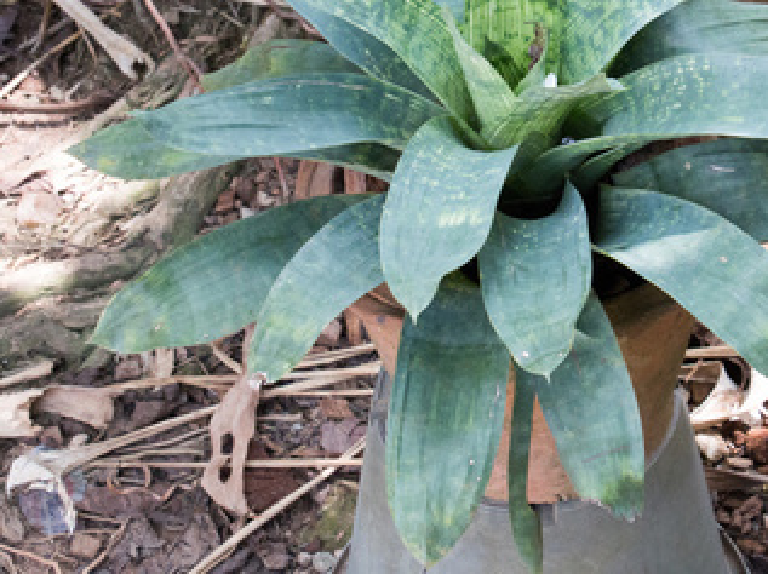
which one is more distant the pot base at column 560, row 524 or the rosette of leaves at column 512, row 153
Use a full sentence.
Checking the pot base at column 560, row 524 against the rosette of leaves at column 512, row 153, the farther from the camera turns out to be the pot base.
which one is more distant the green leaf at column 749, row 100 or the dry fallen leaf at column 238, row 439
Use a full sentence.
Checking the green leaf at column 749, row 100 against the dry fallen leaf at column 238, row 439, the farther from the camera turns out to be the dry fallen leaf.
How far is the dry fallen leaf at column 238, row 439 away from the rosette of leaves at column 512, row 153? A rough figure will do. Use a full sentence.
The straight-line distance between the dry fallen leaf at column 238, row 439 and the rosette of leaves at column 512, row 153 is 62 cm.
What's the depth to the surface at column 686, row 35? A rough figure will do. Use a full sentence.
In camera coordinates, the surface at column 686, row 35 has a depth of 95 cm.
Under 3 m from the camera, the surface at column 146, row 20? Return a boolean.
true
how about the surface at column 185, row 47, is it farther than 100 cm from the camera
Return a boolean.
true
